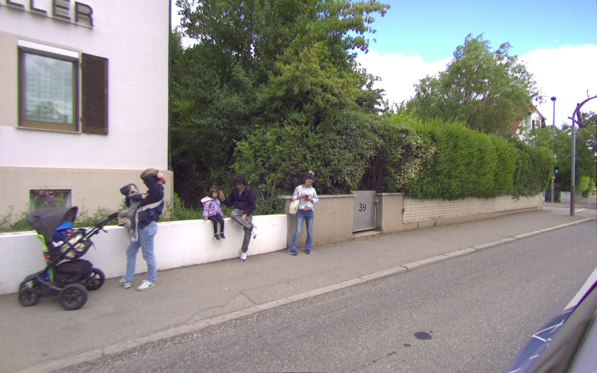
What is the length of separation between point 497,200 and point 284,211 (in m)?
11.3

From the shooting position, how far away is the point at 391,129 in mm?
7853

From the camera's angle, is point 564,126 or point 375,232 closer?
point 375,232

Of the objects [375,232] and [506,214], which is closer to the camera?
[375,232]

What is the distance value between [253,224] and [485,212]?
36.6ft

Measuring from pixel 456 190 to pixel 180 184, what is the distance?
9.66 m

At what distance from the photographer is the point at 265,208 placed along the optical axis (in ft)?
21.4

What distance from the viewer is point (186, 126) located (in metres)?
11.0

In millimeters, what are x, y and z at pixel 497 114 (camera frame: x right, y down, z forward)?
(9568, -3120, 14541)

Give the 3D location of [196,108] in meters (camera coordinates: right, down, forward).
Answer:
(-2.74, -2.01, 8.70)

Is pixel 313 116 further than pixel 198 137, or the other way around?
pixel 198 137

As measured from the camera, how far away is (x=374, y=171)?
8.42m

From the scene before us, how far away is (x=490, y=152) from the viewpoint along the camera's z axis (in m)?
11.4

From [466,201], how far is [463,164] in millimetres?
1896

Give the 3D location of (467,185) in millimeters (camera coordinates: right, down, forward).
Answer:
(5952, 71, 10615)

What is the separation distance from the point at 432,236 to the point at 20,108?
962 centimetres

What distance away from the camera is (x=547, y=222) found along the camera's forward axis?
11768mm

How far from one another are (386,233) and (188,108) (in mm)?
6979

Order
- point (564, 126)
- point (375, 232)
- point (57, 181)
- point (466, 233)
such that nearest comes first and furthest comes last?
point (57, 181), point (375, 232), point (466, 233), point (564, 126)

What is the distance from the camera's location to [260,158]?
23.3 feet

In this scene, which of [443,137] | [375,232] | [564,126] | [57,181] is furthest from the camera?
[564,126]

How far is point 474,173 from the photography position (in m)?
10.7

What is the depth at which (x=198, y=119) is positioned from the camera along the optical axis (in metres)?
7.67
